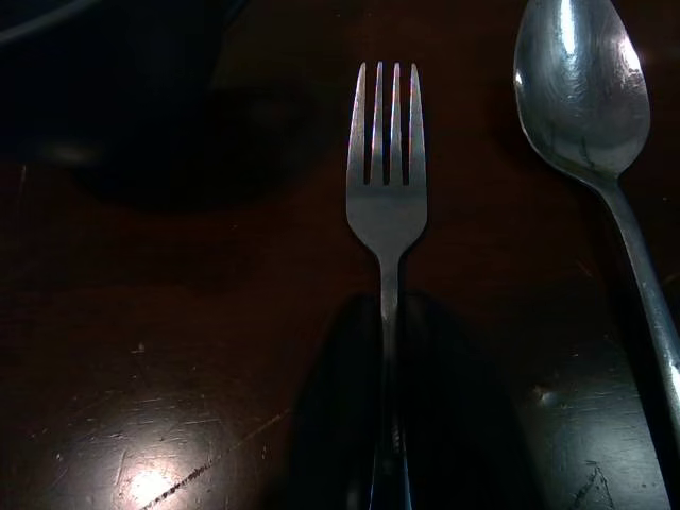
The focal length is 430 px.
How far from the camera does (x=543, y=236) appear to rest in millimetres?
115

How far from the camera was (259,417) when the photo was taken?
105mm

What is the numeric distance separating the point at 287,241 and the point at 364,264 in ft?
0.082

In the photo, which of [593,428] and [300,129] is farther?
[300,129]

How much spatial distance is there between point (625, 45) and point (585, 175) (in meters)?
0.045

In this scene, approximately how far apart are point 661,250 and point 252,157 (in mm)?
118

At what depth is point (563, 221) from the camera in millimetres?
116

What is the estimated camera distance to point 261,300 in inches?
4.60

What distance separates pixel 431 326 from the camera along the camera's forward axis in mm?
83

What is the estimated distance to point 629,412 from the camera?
0.104 metres

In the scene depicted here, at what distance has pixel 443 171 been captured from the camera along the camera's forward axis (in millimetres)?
124

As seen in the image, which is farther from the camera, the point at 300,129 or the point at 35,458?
the point at 300,129

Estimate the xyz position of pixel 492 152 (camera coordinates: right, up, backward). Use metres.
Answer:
(0.047, 0.029, -0.136)

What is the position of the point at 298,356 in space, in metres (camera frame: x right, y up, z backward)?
(-0.011, -0.029, -0.113)

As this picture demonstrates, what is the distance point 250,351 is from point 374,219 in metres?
0.047

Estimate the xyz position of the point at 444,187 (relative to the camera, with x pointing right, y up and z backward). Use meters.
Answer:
(0.029, 0.016, -0.121)

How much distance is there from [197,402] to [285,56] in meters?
0.121

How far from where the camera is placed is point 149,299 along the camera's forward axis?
11.6 centimetres

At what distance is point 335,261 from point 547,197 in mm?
61

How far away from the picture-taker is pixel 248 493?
0.098m
